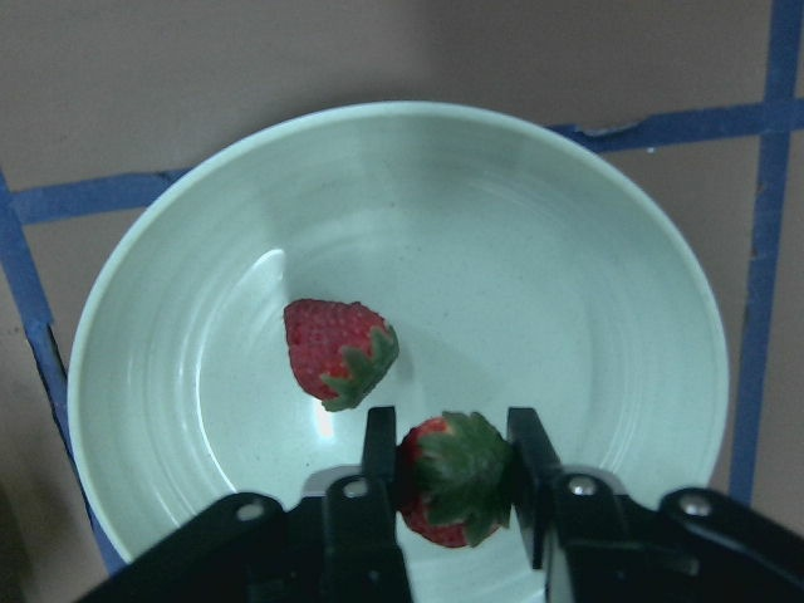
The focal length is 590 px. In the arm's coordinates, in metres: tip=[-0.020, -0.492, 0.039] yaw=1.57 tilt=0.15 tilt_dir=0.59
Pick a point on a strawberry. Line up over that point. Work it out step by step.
Strawberry: pixel (342, 344)
Where the gripper would land: (454, 442)
Gap right in the image ≈ -0.030 m
Gap up in the image ≈ 0.025 m
Image right, in the arm's axes = (cos(yaw), sin(yaw)) = (cos(1.57), sin(1.57)) = (0.001, 1.000)
Image up, in the arm's axes = (-sin(yaw), cos(yaw)) = (-1.000, 0.001)
Move = gap right * image right + gap up * image up = -0.030 * (0.001, 1.000) + 0.025 * (-1.000, 0.001) = (-0.025, -0.030) m
Target = tip + move = (-0.020, -0.492) + (-0.025, -0.030) = (-0.045, -0.522) m
Length of the move = sqrt((-0.025)^2 + (-0.030)^2) = 0.039 m
Lined up already (within 0.02 m)? 0.039 >= 0.02, so no
